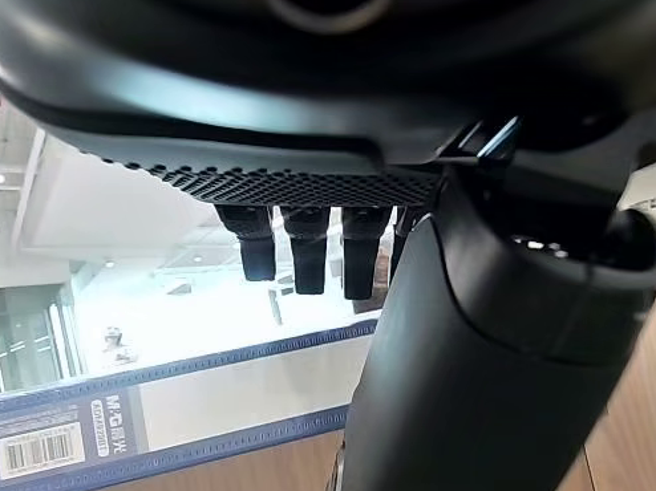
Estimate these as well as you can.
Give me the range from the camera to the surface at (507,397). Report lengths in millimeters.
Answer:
The range from the camera to the surface at (507,397) is 64 mm.
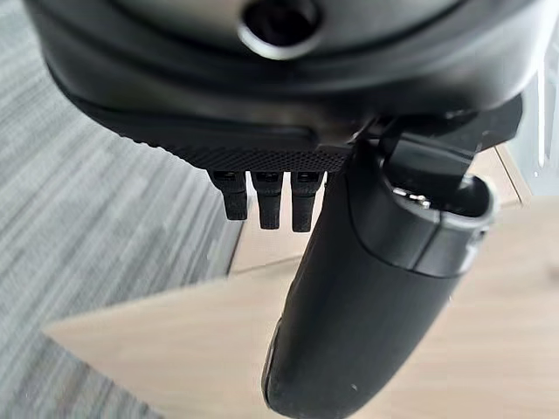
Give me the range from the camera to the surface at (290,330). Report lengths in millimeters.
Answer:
The range from the camera to the surface at (290,330) is 93 mm.
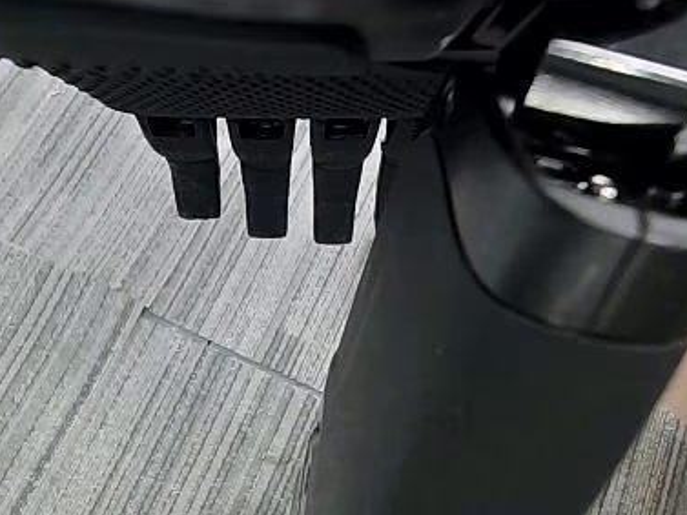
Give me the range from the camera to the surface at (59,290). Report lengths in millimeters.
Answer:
The range from the camera to the surface at (59,290) is 559 mm.
